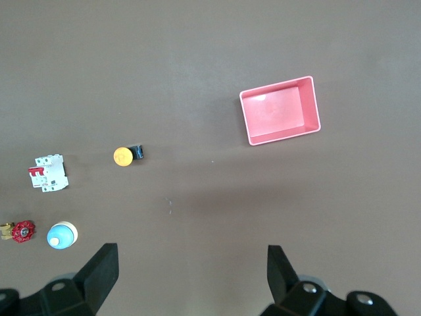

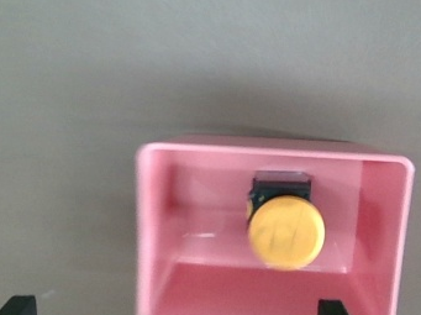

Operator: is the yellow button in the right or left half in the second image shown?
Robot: right
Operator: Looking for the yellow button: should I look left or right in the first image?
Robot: left
